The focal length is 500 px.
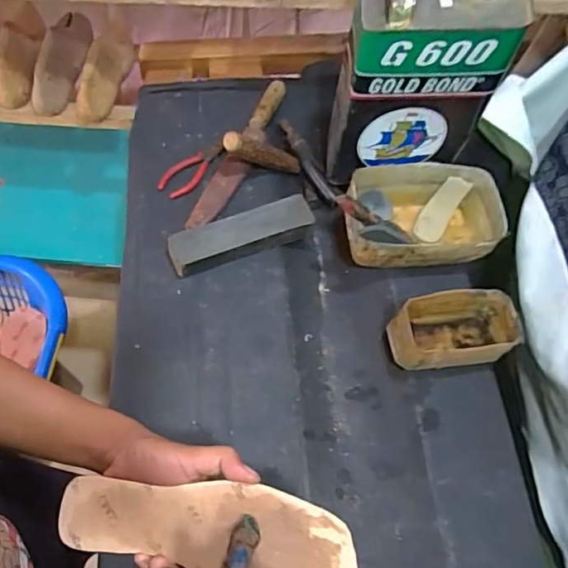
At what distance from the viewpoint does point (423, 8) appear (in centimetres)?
61.0

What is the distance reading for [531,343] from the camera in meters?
0.825

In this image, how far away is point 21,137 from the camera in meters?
1.088

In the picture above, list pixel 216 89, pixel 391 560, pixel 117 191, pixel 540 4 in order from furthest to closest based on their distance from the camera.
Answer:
pixel 117 191
pixel 216 89
pixel 540 4
pixel 391 560

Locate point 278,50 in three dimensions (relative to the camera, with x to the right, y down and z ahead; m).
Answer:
(-0.025, -0.381, 0.911)

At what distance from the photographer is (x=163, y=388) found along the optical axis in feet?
1.935

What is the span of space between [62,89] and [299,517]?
0.777 meters

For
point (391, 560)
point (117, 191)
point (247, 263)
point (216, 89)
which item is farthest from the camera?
point (117, 191)

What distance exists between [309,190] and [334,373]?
285mm

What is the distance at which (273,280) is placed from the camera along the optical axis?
69.3 cm

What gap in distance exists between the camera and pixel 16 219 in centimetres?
100.3

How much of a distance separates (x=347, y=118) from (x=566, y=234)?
0.368m

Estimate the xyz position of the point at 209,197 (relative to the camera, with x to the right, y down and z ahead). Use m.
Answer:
(-0.115, -0.120, 0.733)

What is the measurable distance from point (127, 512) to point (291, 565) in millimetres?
133

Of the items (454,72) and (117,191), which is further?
(117,191)

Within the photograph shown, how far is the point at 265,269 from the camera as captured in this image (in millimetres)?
698

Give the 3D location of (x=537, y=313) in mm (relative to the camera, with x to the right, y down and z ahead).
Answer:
(350, 51, 830)

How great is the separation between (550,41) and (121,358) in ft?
2.671

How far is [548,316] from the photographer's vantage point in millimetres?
817

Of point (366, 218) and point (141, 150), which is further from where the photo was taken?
point (141, 150)

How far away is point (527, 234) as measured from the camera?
0.864 meters

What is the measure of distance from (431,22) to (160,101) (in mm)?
422
